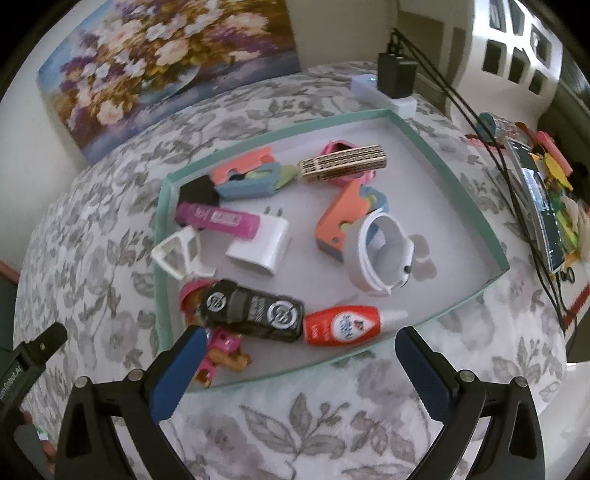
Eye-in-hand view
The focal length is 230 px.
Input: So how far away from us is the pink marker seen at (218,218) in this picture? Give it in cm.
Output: Its depth is about 16.8 centimeters.
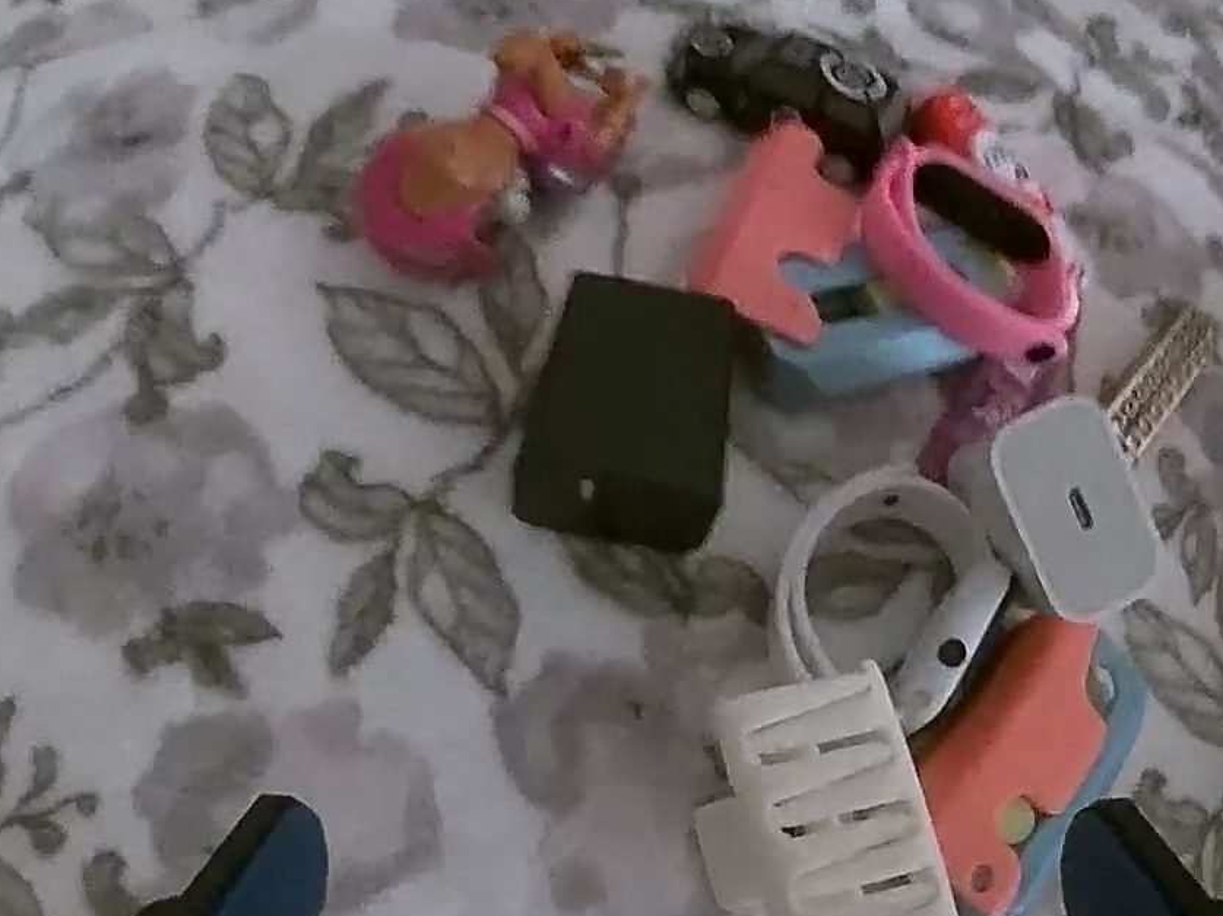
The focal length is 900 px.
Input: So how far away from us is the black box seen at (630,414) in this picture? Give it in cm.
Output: Its depth is about 17.7 centimeters.
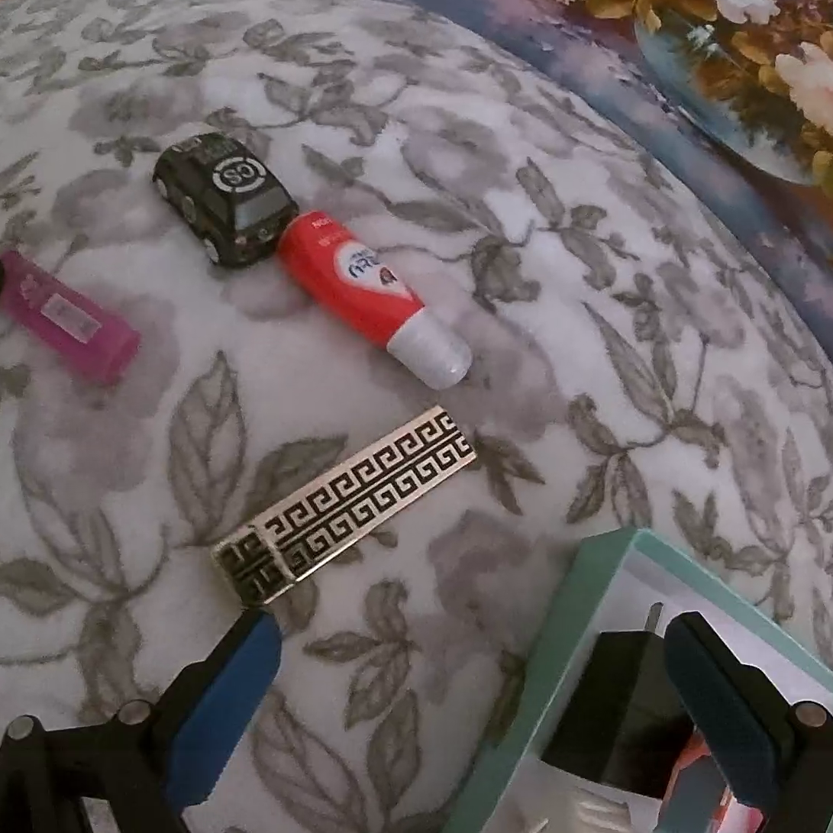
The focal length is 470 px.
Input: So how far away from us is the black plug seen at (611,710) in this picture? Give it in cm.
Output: Its depth is about 12.4 centimeters.
